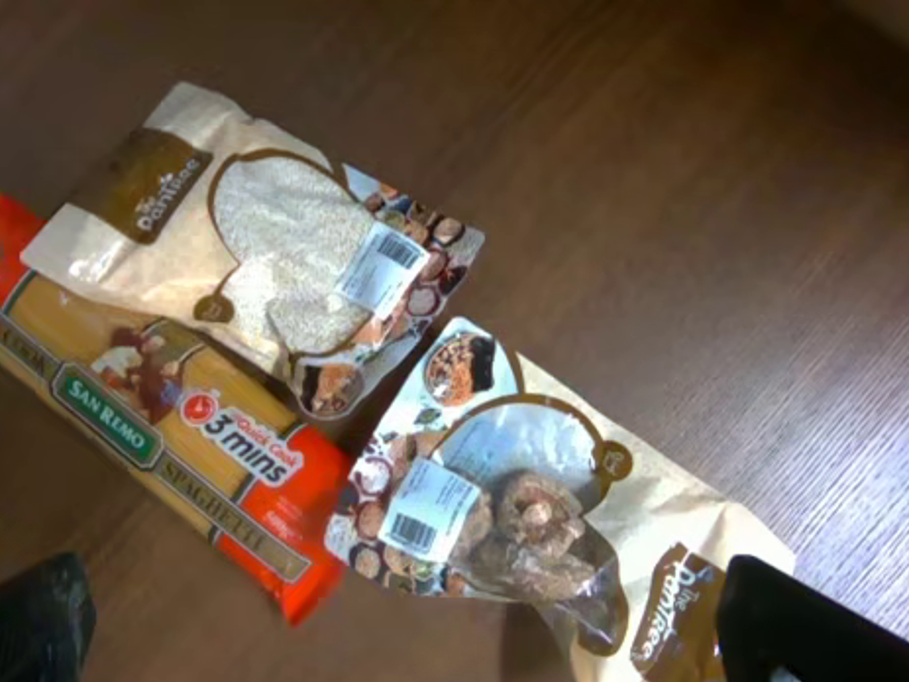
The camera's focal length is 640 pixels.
(1) How far does the beige mushroom pouch located at [511, 500] sit to either side of the jaws in centimeters?
Solution: 5.5cm to the right.
(2) Estimate the straight-line distance from the gripper tips to the beige grain pouch located at [266, 248]. I need it in centimeters.
Solution: 30.7cm.
(3) How far in the gripper's pointing direction does the red spaghetti packet located at [158, 425] lie beyond the fingertips in centimeters?
Solution: 23.3cm.
(4) How far should the hand move laterally to line up with the red spaghetti packet located at [158, 425] in centimeters?
Solution: 14.0cm to the left.
(5) Quick check: fingertips to the beige mushroom pouch located at [511, 500], along the approach axis, how far in centimeters?
Solution: 20.8cm.
